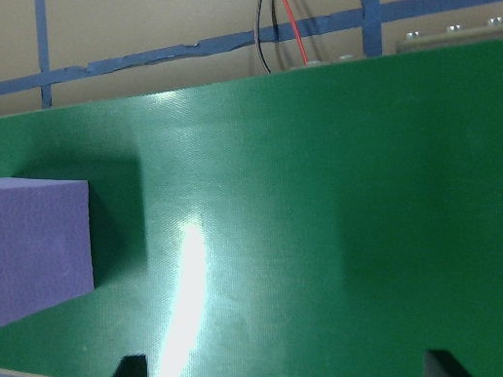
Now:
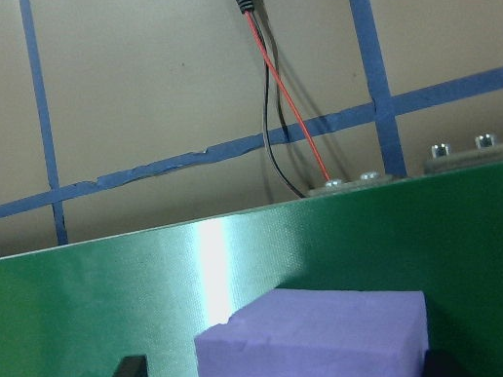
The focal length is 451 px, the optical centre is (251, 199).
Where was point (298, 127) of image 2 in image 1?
[289, 26]
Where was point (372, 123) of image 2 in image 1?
[359, 28]
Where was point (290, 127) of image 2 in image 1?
[280, 26]
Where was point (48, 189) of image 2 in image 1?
[38, 72]
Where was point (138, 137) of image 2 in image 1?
[133, 26]
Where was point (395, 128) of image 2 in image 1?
[379, 34]
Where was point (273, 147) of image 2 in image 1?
[262, 44]
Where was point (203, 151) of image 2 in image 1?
[194, 44]
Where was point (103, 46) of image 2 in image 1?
out of view
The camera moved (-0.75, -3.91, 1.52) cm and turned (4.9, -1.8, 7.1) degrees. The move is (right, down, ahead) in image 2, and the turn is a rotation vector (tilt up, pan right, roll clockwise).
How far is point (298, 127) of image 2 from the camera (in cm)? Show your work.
Match in image 1: (289, 26)
Lens distortion: small
Corrected for the turn = (289, 26) rotated by (-4.9, 1.8, -7.1) degrees = (283, 64)
Parallax in y = 64 - 127 = -63 px
Pixels from centre = 64 - 199 = -135 px
Depth = (focal length * move down - pixels from centre * move ahead) / parallax = (451 * (-3.91) - (-135) * 1.52) / (-63) = (-1763.41 - (-205.2)) / (-63) = -1558.21 / (-63) = 24.7 cm
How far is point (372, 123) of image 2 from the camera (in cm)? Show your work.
Match in image 1: (359, 28)
Lens distortion: small
Corrected for the turn = (359, 28) rotated by (-4.9, 1.8, -7.1) degrees = (351, 57)
Parallax in y = 57 - 123 = -66 px
Pixels from centre = 57 - 199 = -142 px
Depth = (focal length * move down - pixels from centre * move ahead) / parallax = (451 * (-3.91) - (-142) * 1.52) / (-66) = (-1763.41 - (-215.84)) / (-66) = -1547.57 / (-66) = 23.4 cm
